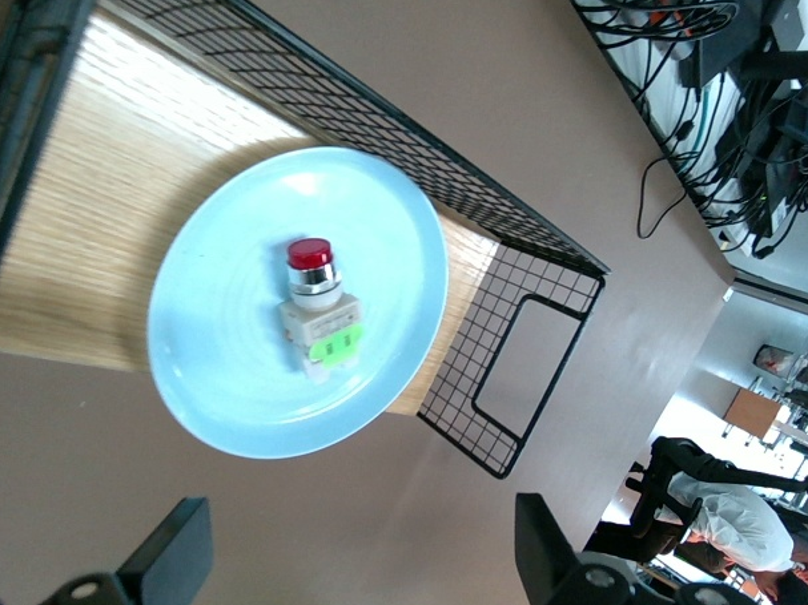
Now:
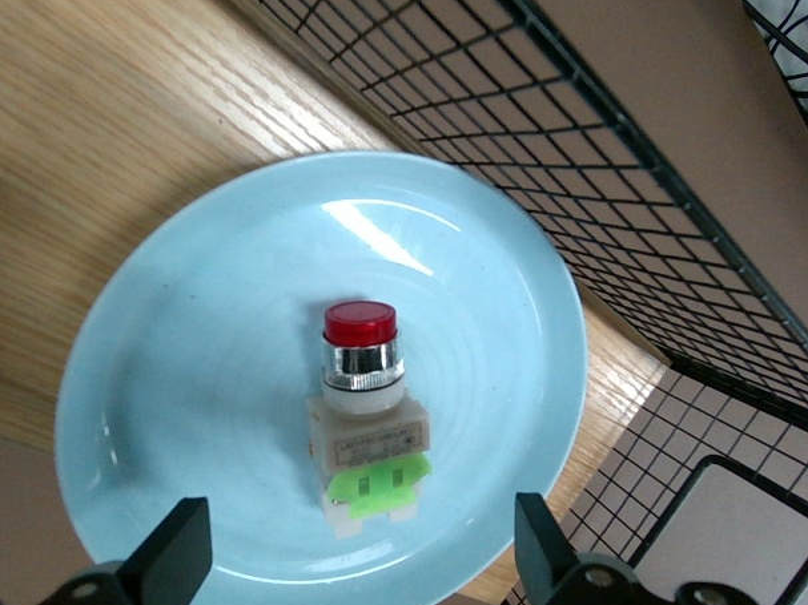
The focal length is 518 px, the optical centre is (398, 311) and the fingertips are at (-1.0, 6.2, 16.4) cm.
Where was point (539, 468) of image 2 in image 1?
[427, 323]
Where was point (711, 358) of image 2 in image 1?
[519, 236]
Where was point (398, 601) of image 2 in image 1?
[355, 419]
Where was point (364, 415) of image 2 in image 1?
[323, 307]
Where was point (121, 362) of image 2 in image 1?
[167, 304]
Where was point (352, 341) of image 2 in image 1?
[308, 265]
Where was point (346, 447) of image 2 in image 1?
[316, 327]
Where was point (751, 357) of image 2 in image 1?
[535, 234]
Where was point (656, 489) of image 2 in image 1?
[499, 322]
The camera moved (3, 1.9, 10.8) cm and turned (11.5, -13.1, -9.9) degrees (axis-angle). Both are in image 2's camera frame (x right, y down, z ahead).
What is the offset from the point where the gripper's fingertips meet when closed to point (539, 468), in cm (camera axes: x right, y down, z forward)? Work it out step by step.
Match in image 1: (427, 323)
Lens distortion: small
Without the rotation = (427, 323) rotated by (-11.5, 13.1, 9.9) degrees = (540, 447)
Parallax in y = 447 - 468 = -21 px
Pixels from centre = 447 - 311 = 136 px
Depth = (focal length * move down - pixels from centre * move ahead) / parallax = (518 * 1.9 - 136 * 10.8) / (-21) = (984.2 - 1468.8) / (-21) = -484.6 / (-21) = 23.1 cm
Right of the camera = (x - centre x) * depth / focal length = (539 - 398) * 23.1 / 518 = 6.3 cm
Down from the camera = (y - centre y) * depth / focal length = (468 - 311) * 23.1 / 518 = 7.0 cm
Offset = (right, down, depth) - fingertips = (6.3, 7.0, 23.1) - (-1.0, 6.2, 16.4) = (7.3, 0.8, 6.7) cm
Between the fingers? no
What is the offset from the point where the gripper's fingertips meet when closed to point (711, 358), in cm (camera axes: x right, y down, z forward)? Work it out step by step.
Match in image 1: (519, 236)
Lens distortion: small
Without the rotation = (519, 236) rotated by (-11.5, 13.1, 9.9) degrees = (655, 373)
Parallax in x = 655 - 711 = -56 px
Pixels from centre = 655 - 398 = 257 px
Depth = (focal length * move right - pixels from centre * move ahead) / parallax = (518 * 3 - 257 * 10.8) / (-56) = (1554 - 2775.6) / (-56) = -1221.6 / (-56) = 21.8 cm
Right of the camera: about 13.4 cm
Down from the camera: about 2.0 cm
Offset = (right, down, depth) - fingertips = (13.4, 2.0, 21.8) - (-1.0, 6.2, 16.4) = (14.4, -4.2, 5.4) cm
Between the fingers? no
